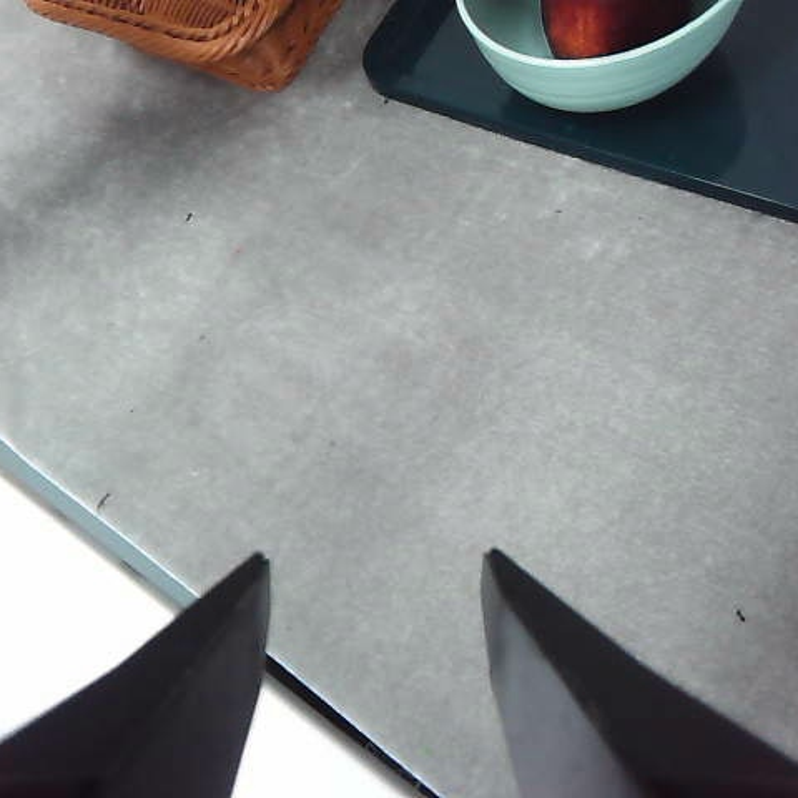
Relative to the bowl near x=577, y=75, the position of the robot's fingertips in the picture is lower.
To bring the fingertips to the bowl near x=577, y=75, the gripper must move 8 centimetres right, 8 centimetres up and 21 centimetres forward.
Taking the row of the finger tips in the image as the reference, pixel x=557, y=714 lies below it.
